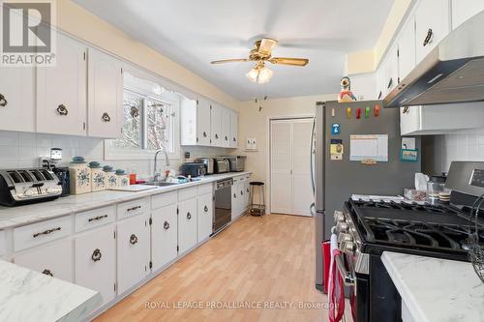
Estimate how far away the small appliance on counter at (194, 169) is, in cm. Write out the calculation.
Edge pixels: (179, 169), (206, 169)
Real span ≈ 40.4 cm
Apparent span = 206 − 179 = 27 px
Focal length ≈ 240 px
Depth = focal length × real span / apparent span = 240 × 40.4 / 27 = 359.1 cm
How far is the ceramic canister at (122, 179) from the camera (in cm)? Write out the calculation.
Edge pixels: (122, 169), (122, 186)
Real span ≈ 17.7 cm
Apparent span = 186 − 169 = 17 px
Depth = focal length × real span / apparent span = 240 × 17.7 / 17 = 249.9 cm
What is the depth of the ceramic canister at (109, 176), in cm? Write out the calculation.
Edge pixels: (108, 165), (112, 188)
Real span ≈ 22.6 cm
Apparent span = √((112 − 108)² + (188 − 165)²) = 23 px
Depth = focal length × real span / apparent span = 240 × 22.6 / 23 = 235.8 cm
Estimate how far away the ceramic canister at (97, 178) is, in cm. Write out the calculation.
Edge pixels: (95, 161), (98, 191)
Real span ≈ 27.2 cm
Apparent span = √((98 − 95)² + (191 − 161)²) = 30 px
Depth = focal length × real span / apparent span = 240 × 27.2 / 30 = 217.6 cm
